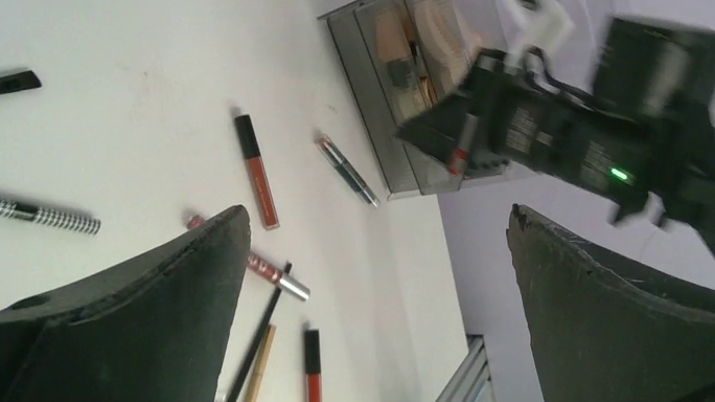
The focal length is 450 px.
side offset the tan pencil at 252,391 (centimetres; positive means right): -10.2
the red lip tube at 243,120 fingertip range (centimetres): 27.6
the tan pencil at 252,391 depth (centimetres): 35.4
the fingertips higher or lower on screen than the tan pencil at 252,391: higher
